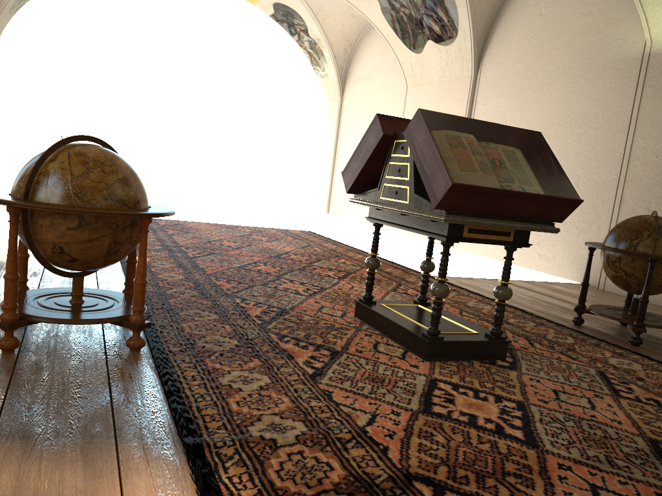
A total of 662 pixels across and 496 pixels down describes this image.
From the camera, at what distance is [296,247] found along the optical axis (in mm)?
10494

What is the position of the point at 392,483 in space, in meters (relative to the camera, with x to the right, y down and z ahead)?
(0.28, 1.02, 2.61)

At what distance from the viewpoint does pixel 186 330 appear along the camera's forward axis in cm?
456

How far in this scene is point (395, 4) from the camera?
15026mm

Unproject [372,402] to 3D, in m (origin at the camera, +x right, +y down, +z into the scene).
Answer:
(0.26, 0.89, 3.55)

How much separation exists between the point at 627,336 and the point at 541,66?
7.34 meters

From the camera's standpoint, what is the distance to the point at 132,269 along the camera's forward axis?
4646 millimetres

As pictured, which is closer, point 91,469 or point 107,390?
point 91,469

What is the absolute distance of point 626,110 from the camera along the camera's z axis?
32.6 feet

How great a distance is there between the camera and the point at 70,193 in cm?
365

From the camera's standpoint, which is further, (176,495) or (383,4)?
(383,4)

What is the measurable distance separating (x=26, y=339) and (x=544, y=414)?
3522 mm

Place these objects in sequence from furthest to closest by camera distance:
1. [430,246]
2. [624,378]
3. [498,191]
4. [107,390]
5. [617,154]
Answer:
[617,154] → [430,246] → [624,378] → [498,191] → [107,390]

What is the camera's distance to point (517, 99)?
40.9ft

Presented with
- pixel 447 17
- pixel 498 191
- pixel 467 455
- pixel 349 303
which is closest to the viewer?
pixel 467 455

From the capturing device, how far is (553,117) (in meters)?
11.5

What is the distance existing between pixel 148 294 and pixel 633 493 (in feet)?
14.3

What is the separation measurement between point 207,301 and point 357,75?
1594 cm

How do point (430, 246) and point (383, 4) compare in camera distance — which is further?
point (383, 4)

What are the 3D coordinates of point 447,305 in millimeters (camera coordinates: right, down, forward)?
(1393, 554, 6842)

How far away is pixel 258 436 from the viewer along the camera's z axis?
2.88 meters

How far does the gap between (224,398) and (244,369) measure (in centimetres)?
53

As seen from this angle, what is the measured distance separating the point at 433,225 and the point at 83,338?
2.76 m
